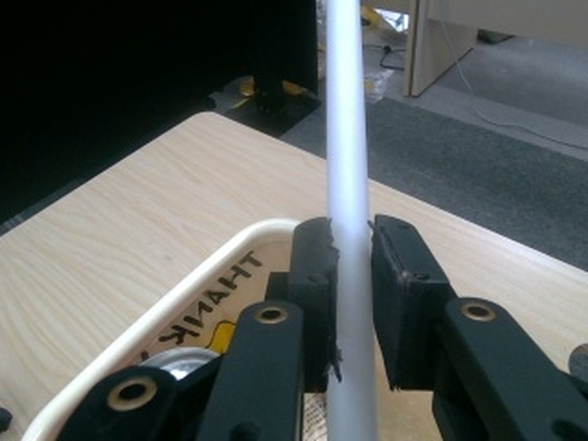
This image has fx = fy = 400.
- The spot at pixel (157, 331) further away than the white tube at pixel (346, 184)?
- yes
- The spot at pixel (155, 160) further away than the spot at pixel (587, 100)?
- no
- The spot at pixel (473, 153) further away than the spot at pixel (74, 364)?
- yes
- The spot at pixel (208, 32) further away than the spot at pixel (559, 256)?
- yes
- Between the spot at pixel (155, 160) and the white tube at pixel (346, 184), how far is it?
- ~45.8 cm
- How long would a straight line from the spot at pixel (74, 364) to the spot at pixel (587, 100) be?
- ~187.3 cm
